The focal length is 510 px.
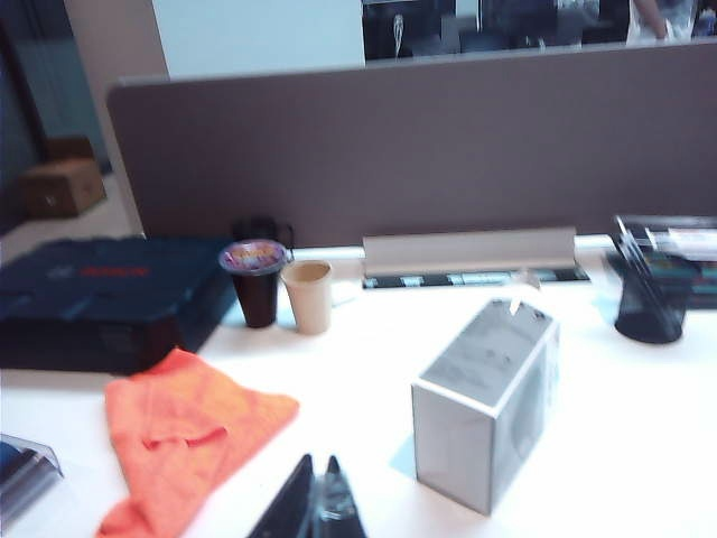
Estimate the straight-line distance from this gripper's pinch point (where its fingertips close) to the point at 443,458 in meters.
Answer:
0.40

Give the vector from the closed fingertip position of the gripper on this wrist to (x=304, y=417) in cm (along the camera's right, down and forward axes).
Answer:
(-6.5, 13.3, 49.4)

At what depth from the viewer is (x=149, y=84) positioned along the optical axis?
0.83 meters

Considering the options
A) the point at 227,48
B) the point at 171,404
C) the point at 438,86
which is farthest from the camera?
the point at 227,48

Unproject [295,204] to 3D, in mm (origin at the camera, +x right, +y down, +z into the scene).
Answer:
(-132, -119, 920)

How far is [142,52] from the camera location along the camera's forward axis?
205.2cm

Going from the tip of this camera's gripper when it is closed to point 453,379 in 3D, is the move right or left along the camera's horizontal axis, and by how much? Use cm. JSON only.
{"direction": "right", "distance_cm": 8.3}

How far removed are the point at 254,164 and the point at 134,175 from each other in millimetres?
220

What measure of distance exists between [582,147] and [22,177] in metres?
3.88

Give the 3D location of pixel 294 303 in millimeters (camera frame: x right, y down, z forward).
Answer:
(-104, 46, 712)

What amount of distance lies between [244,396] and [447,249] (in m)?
0.45

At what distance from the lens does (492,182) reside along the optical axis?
87.9 cm

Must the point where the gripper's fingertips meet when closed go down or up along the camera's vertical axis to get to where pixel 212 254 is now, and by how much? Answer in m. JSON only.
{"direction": "up", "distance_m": 0.062}

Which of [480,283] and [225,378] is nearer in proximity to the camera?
[225,378]

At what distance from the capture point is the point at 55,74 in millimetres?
3915

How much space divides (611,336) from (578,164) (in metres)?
0.32

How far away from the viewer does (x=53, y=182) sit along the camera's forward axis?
3530 millimetres

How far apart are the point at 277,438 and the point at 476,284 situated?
1.403ft

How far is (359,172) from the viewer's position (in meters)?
0.88

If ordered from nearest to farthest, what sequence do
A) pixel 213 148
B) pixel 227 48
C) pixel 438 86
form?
pixel 438 86 → pixel 213 148 → pixel 227 48

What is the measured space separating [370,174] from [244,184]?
0.23 meters

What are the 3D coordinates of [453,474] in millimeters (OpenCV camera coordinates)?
(77, 185, 461)

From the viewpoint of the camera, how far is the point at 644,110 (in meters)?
0.81

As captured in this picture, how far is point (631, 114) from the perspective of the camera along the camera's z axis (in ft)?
2.67

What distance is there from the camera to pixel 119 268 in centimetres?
78.7

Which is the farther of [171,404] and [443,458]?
[171,404]
